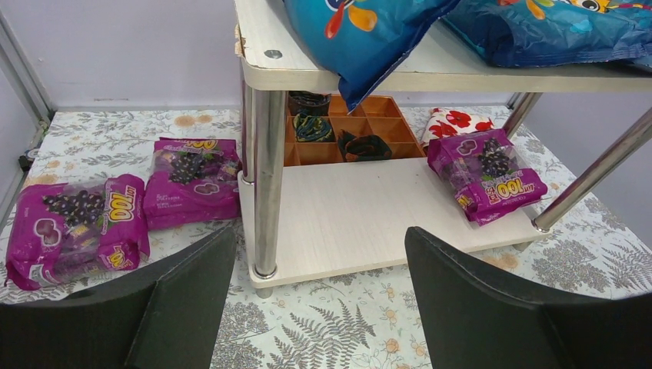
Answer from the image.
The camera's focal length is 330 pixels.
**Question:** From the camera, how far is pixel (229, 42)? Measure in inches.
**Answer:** about 25.9 in

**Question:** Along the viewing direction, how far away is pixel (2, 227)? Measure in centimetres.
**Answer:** about 47.2 cm

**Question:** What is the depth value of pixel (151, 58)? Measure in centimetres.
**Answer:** about 64.3 cm

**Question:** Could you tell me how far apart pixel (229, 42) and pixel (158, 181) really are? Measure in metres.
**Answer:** about 0.333 m

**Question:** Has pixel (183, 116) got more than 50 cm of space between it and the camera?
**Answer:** yes

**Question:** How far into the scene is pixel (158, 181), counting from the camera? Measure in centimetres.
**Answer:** about 48.6 cm

